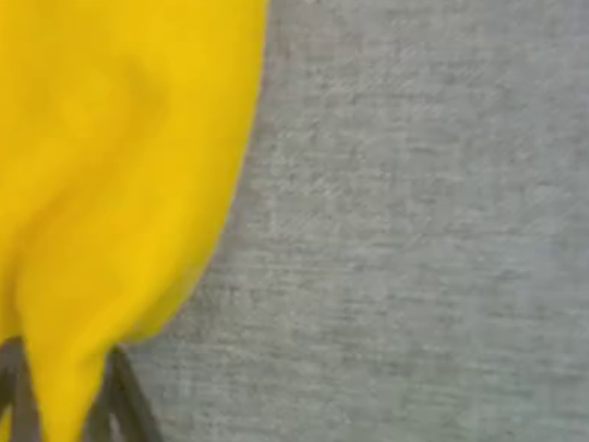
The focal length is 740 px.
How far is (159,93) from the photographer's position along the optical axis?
9.6 centimetres

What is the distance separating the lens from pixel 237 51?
0.10 metres

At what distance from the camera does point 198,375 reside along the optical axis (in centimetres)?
10.9

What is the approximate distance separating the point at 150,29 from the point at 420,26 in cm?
4.2

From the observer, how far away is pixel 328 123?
0.12 meters

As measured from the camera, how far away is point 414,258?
113 mm

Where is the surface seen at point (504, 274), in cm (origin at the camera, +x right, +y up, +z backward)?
(2.6, -0.8, -11.2)

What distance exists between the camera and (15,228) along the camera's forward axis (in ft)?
0.31

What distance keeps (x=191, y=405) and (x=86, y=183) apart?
37 millimetres

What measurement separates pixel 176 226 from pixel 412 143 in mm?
40

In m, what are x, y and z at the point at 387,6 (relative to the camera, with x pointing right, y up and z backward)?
(0.012, 0.031, -0.121)

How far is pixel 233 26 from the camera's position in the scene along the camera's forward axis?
10.2 cm

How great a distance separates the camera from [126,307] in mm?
88

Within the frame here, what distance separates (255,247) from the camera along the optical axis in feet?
0.37

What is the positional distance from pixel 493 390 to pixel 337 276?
2.5cm

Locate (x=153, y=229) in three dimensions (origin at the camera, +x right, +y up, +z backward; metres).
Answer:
(-0.017, -0.001, -0.091)

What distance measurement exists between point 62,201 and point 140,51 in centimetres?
2.2

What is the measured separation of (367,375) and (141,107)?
48mm
